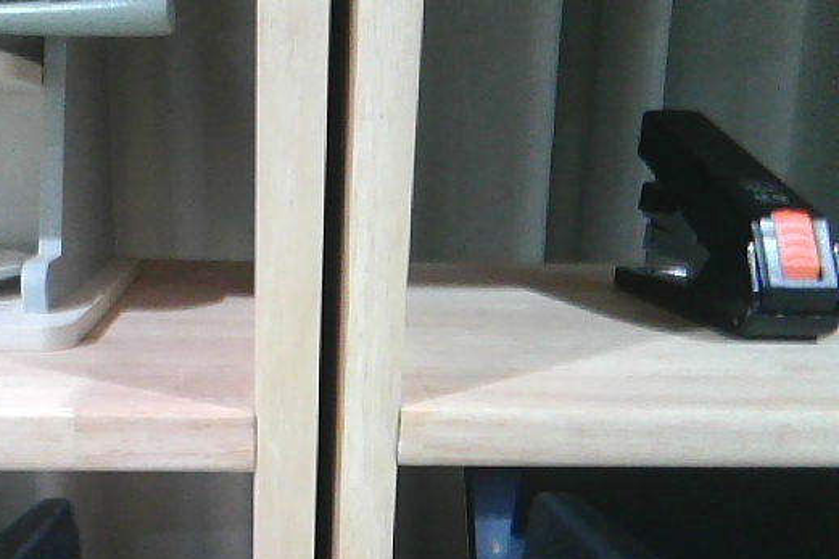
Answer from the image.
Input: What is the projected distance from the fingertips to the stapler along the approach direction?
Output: 24.2 centimeters
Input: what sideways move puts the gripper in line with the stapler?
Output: Right 19.2 centimeters
